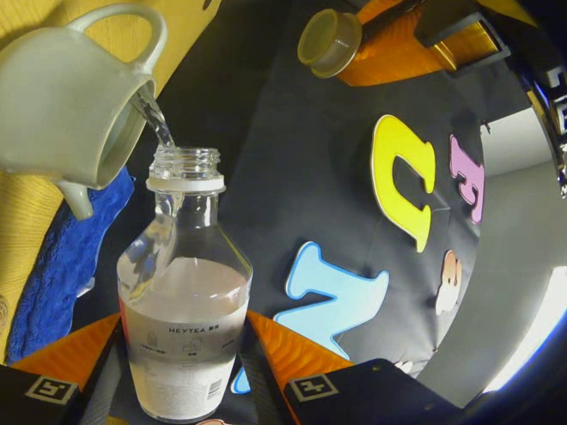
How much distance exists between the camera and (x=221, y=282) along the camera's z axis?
0.319 feet

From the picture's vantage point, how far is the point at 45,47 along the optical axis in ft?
0.18

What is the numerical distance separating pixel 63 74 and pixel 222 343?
137mm

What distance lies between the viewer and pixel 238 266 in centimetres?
10.6

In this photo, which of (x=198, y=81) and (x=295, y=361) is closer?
(x=295, y=361)

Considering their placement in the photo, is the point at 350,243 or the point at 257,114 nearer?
the point at 257,114

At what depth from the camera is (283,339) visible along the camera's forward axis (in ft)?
0.38

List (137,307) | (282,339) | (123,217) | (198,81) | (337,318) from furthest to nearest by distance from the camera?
1. (337,318)
2. (198,81)
3. (123,217)
4. (282,339)
5. (137,307)

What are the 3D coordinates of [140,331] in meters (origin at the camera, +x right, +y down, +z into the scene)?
(-0.051, 0.056, 0.088)

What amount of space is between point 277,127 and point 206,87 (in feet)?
0.52

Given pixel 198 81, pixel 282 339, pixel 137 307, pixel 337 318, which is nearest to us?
pixel 137 307

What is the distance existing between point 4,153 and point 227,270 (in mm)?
107

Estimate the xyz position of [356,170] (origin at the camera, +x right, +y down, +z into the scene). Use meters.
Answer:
(0.161, -0.096, 0.571)

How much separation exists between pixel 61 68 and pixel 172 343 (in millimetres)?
128

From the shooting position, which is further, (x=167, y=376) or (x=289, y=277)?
(x=289, y=277)

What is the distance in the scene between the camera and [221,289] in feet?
0.32

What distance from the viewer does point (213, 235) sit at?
0.10 m

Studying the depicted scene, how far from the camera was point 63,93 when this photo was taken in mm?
64

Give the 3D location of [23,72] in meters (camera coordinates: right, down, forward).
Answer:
(-0.087, -0.060, 0.052)

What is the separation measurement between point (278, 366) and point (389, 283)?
0.61 meters

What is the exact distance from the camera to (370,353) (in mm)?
607

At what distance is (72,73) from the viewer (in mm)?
64

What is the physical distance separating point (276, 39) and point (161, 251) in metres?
0.56
